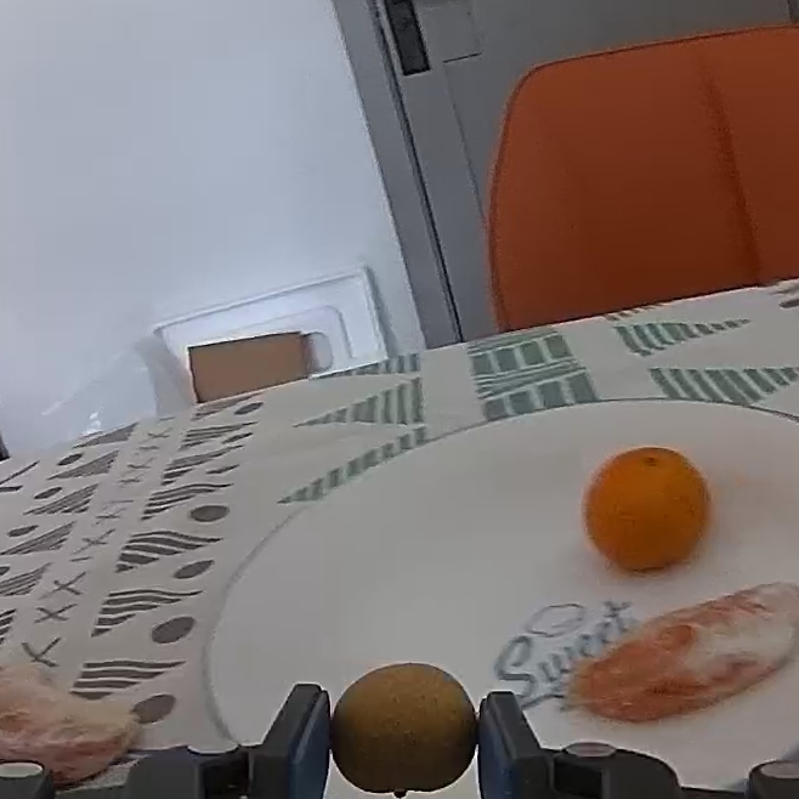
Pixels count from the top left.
**Does nudging the orange at (x=644, y=509) on its left side, as the camera sees it, move it closer or farther, relative to the small brown kiwi-like fruit at (x=401, y=723)?**
Farther

**If this photo were mirrored horizontally, which would appear on the right, the orange at (x=644, y=509) or the small brown kiwi-like fruit at (x=401, y=723)?**
The small brown kiwi-like fruit

